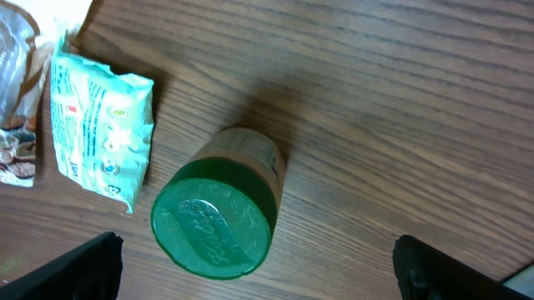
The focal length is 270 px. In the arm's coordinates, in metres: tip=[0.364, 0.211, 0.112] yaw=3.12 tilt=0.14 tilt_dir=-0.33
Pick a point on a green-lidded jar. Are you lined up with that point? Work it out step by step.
Green-lidded jar: pixel (215, 207)
Spot straight below the gripper: (285, 136)
Gap right in the picture ≈ -0.028 m
Gap up in the picture ≈ -0.009 m
Picture right, in the arm's axes = (cos(yaw), sin(yaw)) = (cos(3.12), sin(3.12)) = (-1.000, 0.022)
Picture up, in the arm's axes = (-sin(yaw), cos(yaw)) = (-0.022, -1.000)
Move = gap right * picture right + gap up * picture up = -0.028 * (-1.000, 0.022) + (-0.009) * (-0.022, -1.000) = (0.028, 0.008) m
Target = tip + move = (0.364, 0.211) + (0.028, 0.008) = (0.392, 0.219) m
Length of the move = sqrt(0.028^2 + 0.008^2) = 0.029 m
Lined up (within 0.02 m)? 0.029 >= 0.02, so no
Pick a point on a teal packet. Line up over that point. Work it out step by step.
Teal packet: pixel (101, 103)
Spot straight below the gripper: (285, 136)
Gap right in the picture ≈ -0.121 m
Gap up in the picture ≈ 0.028 m
Picture right, in the arm's axes = (cos(yaw), sin(yaw)) = (cos(3.12), sin(3.12)) = (-1.000, 0.022)
Picture up, in the arm's axes = (-sin(yaw), cos(yaw)) = (-0.022, -1.000)
Move = gap right * picture right + gap up * picture up = -0.121 * (-1.000, 0.022) + 0.028 * (-0.022, -1.000) = (0.120, -0.031) m
Target = tip + move = (0.364, 0.211) + (0.120, -0.031) = (0.484, 0.180) m
Length of the move = sqrt(0.120^2 + (-0.031)^2) = 0.124 m
Already lined up (within 0.02 m)? 0.124 >= 0.02, so no
